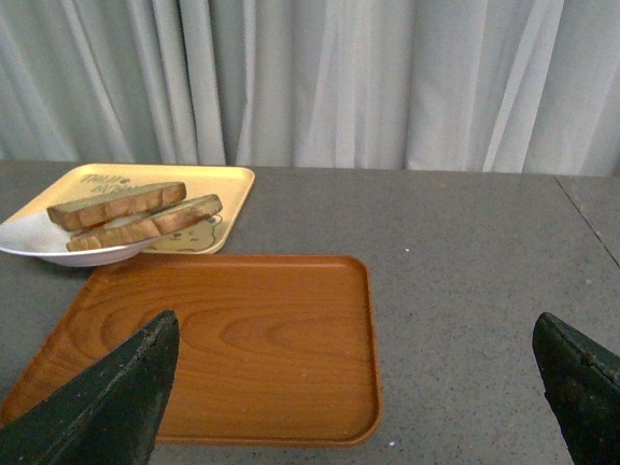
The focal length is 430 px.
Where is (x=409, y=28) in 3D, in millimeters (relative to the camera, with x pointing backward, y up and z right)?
(-586, 284, 139)

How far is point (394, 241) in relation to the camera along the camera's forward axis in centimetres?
53.4

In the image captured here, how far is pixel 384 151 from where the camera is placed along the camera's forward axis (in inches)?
27.60

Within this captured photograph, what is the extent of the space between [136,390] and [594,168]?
772 millimetres

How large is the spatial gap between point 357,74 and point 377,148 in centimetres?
12.8

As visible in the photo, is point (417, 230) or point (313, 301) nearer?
point (313, 301)

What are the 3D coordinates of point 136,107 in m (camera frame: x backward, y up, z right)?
(-0.705, 0.206, -0.285)

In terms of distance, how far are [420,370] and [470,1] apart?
1.452ft

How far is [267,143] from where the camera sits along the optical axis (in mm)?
714

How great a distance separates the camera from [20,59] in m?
0.660

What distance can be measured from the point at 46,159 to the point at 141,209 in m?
0.432

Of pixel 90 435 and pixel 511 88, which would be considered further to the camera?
pixel 511 88

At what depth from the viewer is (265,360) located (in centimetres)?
38.8

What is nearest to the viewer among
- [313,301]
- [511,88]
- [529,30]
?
[313,301]

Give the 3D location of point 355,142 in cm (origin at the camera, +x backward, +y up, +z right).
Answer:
(-68.6, 14.5, 7.4)

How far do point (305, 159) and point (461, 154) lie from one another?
0.811ft

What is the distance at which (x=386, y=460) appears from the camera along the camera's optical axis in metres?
0.311

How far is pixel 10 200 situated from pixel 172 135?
0.261m

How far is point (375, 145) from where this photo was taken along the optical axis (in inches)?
27.38

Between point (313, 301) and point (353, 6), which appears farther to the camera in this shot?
point (353, 6)

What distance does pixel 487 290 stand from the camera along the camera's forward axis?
457 mm

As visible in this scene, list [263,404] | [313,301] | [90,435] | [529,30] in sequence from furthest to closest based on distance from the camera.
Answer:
[529,30] > [313,301] > [263,404] > [90,435]

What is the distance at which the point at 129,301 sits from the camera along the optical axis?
0.457 m
